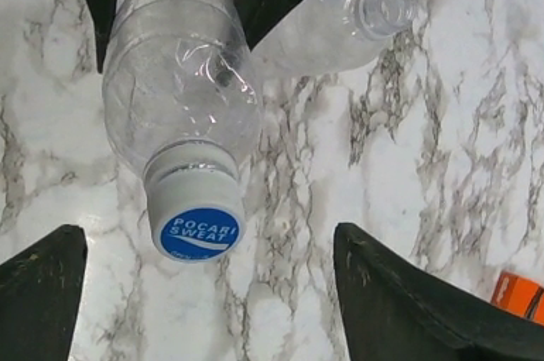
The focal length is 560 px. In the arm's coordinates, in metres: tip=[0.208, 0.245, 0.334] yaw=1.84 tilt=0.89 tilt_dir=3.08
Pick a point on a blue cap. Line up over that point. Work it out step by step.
Blue cap: pixel (198, 233)
Where the gripper would land: (186, 227)
Error right in the picture ≈ 0.005 m
Error up in the picture ≈ -0.002 m
Picture right, in the arm's axes = (cos(yaw), sin(yaw)) = (cos(1.84), sin(1.84)) = (-0.266, 0.964)
Picture up, in the arm's axes = (-sin(yaw), cos(yaw)) = (-0.964, -0.266)
Move = error right × picture right + error up × picture up = 0.005 × (-0.266, 0.964) + (-0.002) × (-0.964, -0.266) = (0.001, 0.005) m
Goal = tip + move = (0.208, 0.245) + (0.001, 0.005) = (0.209, 0.250) m
Distance to move = √(0.001² + 0.005²) = 0.005 m
Lined up before moving (within 0.02 m)? 0.005 < 0.02, so yes
